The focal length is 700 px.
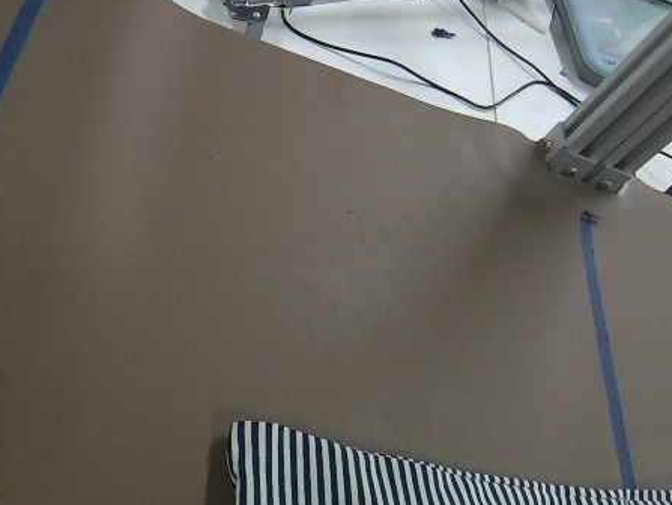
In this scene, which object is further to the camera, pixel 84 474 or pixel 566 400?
pixel 566 400

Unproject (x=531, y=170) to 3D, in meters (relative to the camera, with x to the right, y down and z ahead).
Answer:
(0.147, -0.061, 0.530)

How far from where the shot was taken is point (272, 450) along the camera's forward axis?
327mm

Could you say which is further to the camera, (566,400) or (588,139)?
(588,139)

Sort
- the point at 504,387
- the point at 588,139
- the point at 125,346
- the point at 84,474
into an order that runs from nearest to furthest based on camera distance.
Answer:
the point at 84,474, the point at 125,346, the point at 504,387, the point at 588,139

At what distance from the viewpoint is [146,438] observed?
31.3 centimetres

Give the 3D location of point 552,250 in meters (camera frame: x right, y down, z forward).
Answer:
(0.152, -0.001, 0.492)

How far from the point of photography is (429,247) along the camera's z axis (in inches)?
17.56

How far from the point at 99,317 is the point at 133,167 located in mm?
96

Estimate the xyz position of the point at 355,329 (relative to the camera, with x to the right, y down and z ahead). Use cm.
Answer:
(1.1, 4.3, 38.9)

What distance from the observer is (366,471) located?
34.0cm

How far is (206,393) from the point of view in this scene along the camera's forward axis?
336 mm

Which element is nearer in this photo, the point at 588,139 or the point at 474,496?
the point at 474,496

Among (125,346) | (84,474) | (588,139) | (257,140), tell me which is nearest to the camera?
(84,474)

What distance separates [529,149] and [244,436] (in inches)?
13.13

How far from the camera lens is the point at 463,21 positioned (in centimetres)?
80.7

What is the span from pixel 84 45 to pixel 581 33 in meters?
0.631

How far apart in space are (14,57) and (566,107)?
0.597 meters

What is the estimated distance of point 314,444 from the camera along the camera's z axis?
337 millimetres

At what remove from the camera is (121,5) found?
451 mm

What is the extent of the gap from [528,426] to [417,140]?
0.690 ft

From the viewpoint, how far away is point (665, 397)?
1.504 feet

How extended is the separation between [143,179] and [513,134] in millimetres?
294
